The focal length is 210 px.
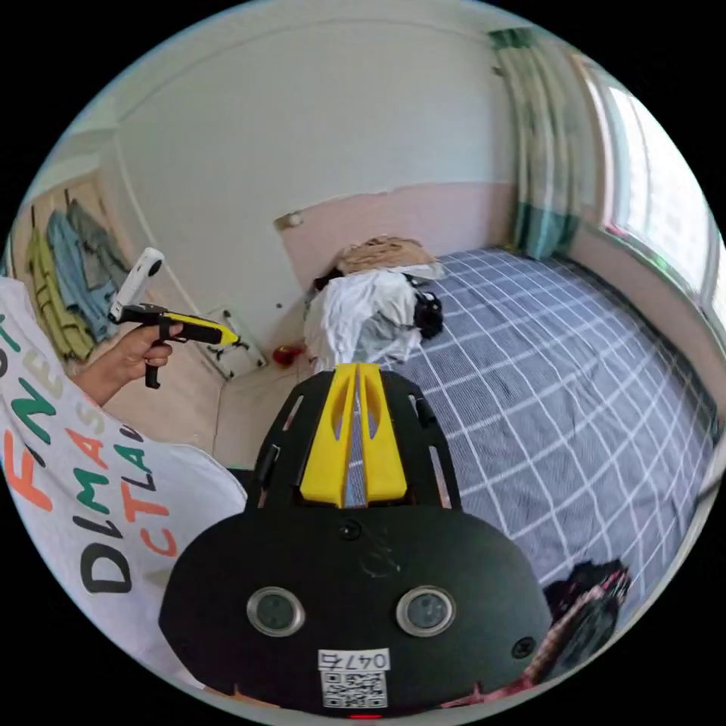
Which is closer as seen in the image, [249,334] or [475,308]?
[475,308]

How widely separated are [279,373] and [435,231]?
1.691m

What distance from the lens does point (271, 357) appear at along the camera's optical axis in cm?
181.6

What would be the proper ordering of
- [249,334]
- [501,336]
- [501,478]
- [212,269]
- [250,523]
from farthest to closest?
1. [249,334]
2. [212,269]
3. [501,336]
4. [501,478]
5. [250,523]

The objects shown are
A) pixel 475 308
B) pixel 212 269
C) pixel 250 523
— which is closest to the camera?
pixel 250 523

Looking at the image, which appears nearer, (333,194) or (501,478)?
(501,478)

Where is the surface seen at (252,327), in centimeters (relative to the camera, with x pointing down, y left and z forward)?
(-32.4, 92.5, 158.7)

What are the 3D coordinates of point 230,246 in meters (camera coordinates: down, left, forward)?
(-0.808, 0.902, 1.110)

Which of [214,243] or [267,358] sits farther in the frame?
[267,358]

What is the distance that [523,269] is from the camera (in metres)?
1.164

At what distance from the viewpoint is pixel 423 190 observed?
1113 mm

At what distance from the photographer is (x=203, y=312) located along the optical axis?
1.352m

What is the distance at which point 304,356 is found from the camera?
177.0 centimetres

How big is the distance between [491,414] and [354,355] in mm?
585

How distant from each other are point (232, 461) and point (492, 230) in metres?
2.733

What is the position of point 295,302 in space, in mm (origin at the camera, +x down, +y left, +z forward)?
(-499, 536, 1532)

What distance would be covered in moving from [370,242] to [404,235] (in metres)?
0.267

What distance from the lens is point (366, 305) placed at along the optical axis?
924mm

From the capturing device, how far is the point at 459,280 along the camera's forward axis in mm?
1186

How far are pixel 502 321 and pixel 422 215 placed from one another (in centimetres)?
95.3

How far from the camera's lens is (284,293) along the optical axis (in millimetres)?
1462

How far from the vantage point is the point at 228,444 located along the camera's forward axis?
1357 millimetres

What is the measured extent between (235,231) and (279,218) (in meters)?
0.307
